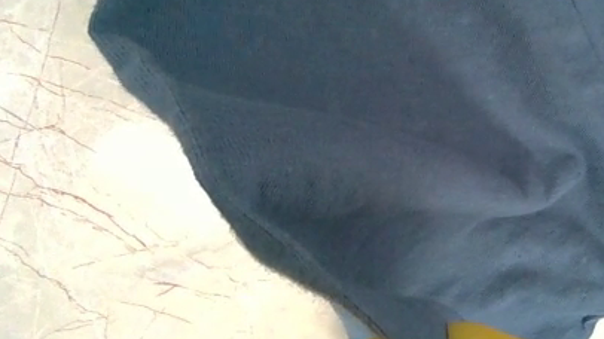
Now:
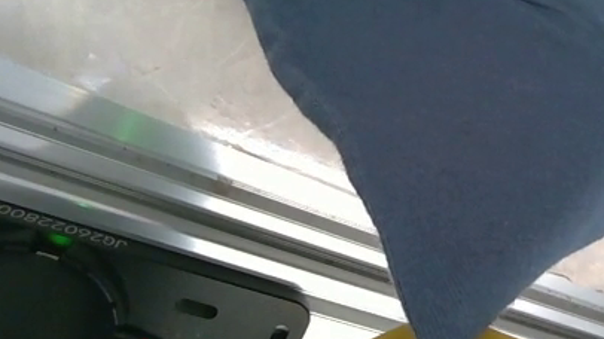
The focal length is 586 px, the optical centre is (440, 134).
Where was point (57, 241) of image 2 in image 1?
moved
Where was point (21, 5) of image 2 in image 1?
out of view
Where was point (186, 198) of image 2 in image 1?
out of view
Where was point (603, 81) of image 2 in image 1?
out of view
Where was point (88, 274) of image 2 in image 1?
moved
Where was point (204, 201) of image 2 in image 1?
out of view
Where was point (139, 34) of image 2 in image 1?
out of view
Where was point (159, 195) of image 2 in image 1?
out of view
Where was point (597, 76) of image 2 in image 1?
out of view
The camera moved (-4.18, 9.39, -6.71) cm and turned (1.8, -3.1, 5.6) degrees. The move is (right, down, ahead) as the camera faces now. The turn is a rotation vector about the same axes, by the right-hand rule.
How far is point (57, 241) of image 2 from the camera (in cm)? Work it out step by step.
Match in image 1: it moved, so can't triangulate
Estimated depth ~ 20.7 cm
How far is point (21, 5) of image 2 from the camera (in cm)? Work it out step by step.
Match in image 1: out of view, so can't triangulate
Estimated depth ~ 19.1 cm
